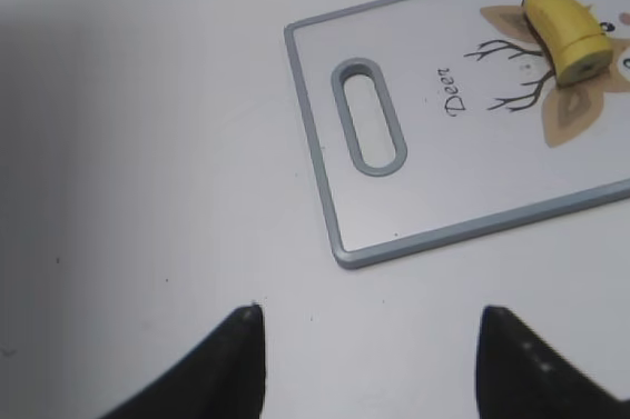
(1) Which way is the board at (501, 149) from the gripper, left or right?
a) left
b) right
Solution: b)
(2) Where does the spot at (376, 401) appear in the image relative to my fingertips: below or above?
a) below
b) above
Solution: a)
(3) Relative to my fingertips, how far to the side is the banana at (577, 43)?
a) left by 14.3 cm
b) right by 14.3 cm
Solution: b)
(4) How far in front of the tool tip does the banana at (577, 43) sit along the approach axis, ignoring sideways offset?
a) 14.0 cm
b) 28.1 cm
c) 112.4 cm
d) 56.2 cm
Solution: b)
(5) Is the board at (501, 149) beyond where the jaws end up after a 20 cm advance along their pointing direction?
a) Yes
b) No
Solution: a)
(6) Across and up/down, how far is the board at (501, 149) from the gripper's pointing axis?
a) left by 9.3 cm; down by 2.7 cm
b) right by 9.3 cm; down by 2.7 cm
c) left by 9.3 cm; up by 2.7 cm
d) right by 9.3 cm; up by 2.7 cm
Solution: b)
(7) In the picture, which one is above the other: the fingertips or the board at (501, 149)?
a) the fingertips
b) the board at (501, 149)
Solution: b)
